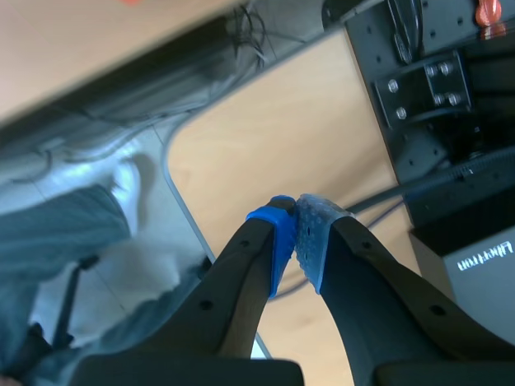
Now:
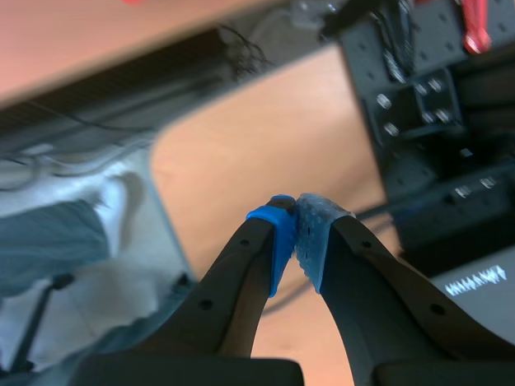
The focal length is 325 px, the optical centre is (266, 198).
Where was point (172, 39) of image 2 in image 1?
[176, 35]
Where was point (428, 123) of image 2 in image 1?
[438, 106]
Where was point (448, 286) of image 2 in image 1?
[460, 263]
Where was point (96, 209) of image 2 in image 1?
[113, 192]
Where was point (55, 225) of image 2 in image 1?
[76, 211]
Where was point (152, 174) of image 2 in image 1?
[170, 173]
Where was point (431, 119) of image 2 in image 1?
[441, 102]
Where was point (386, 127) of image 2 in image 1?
[397, 112]
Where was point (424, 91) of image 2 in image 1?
[434, 74]
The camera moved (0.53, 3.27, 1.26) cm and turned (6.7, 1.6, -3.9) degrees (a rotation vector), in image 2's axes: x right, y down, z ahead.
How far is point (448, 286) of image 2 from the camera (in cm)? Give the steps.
Same point in image 1: (460, 263)
Lens distortion: small
With the camera's turn undone = (460, 263) rotated by (-6.7, -1.6, 3.9) degrees = (448, 315)
Disparity in y = 315 − 286 = 29 px
Pixels from centre = 315 − 198 = 117 px
Depth = (focal length × move down − pixels from centre × move ahead) ÷ disparity = (325 × 3.27 − 117 × 1.26) ÷ 29 = (1062.75 − 147.42) ÷ 29 = 915.33 ÷ 29 = 31.6 cm
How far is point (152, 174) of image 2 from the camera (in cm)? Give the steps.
Same point in image 1: (170, 173)
Lens distortion: small
With the camera's turn undone = (170, 173) rotated by (-6.7, -1.6, 3.9) degrees = (161, 204)
Disparity in y = 204 − 174 = 30 px
Pixels from centre = 204 − 198 = 6 px
Depth = (focal length × move down − pixels from centre × move ahead) ÷ disparity = (325 × 3.27 − 6 × 1.26) ÷ 30 = (1062.75 − 7.56) ÷ 30 = 1055.19 ÷ 30 = 35.2 cm
